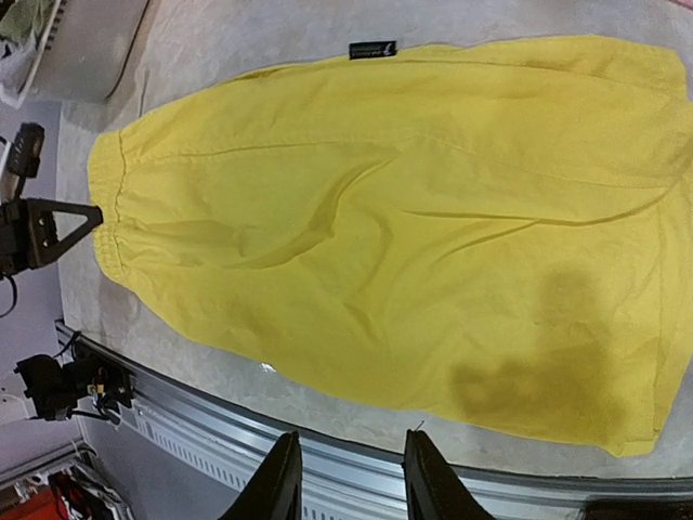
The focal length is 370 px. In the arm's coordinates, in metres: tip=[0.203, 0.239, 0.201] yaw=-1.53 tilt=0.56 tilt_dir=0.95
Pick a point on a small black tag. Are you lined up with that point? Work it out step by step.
Small black tag: at (366, 49)
Where the gripper would land: (463, 308)
Offset right in the picture ≈ -0.071 m
Offset up in the picture ≈ 0.204 m
Picture right, in the arm's axes = (cos(yaw), sin(yaw)) = (cos(-1.53), sin(-1.53)) = (0.041, -0.999)
Picture up, in the arm's axes = (-sin(yaw), cos(yaw)) = (0.999, 0.041)
Move = offset right × picture right + offset up × picture up = -0.071 × (0.041, -0.999) + 0.204 × (0.999, 0.041) = (0.201, 0.079) m
Target = tip + move = (0.203, 0.239) + (0.201, 0.079) = (0.404, 0.318) m
Length of the move = √(0.201² + 0.079²) = 0.216 m
Lined up (within 0.02 m)? 0.216 ≥ 0.02, so no
